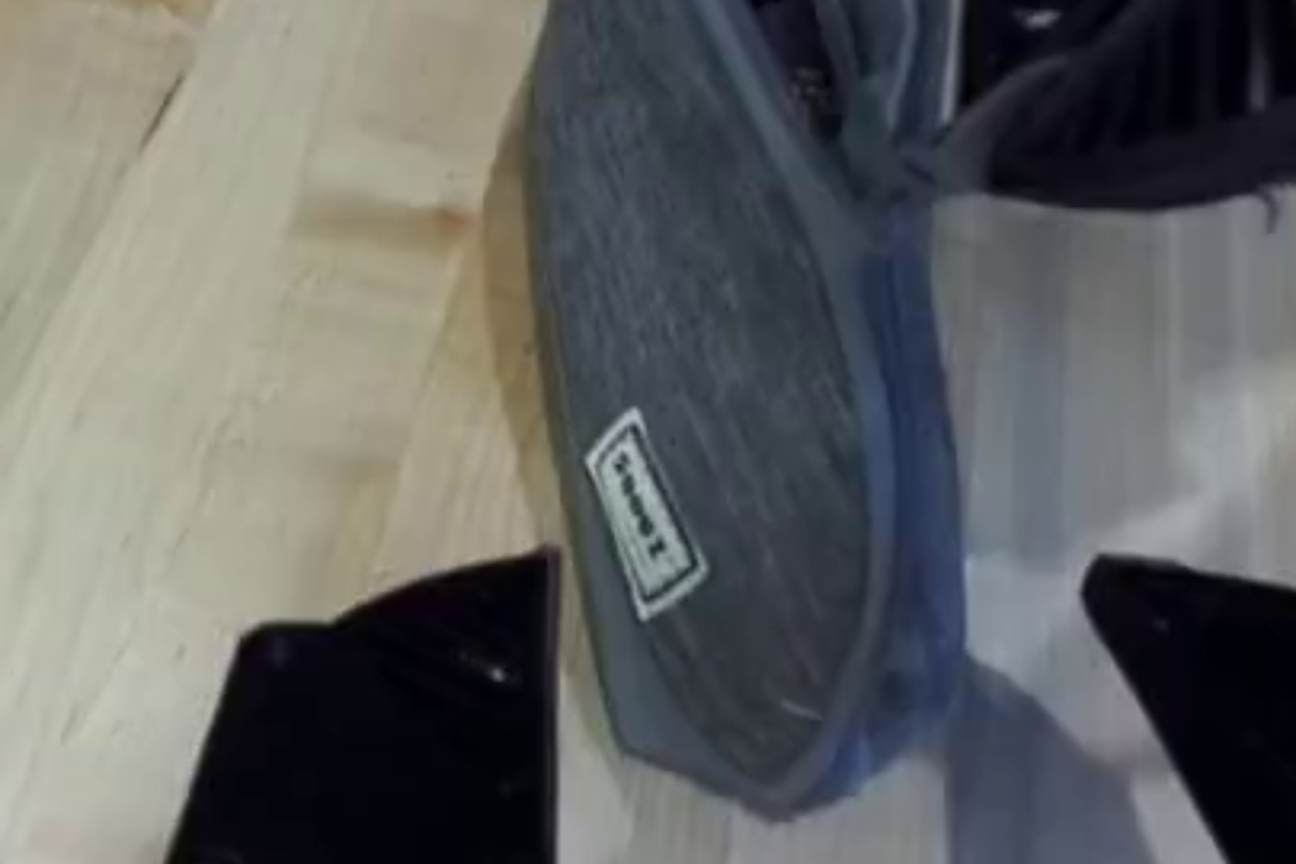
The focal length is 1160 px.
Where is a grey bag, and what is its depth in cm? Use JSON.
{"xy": [740, 56], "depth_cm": 21.2}
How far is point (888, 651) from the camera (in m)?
0.20
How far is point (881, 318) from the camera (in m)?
0.20
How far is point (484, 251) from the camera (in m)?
0.30
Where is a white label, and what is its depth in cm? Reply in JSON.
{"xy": [654, 545], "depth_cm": 23.3}
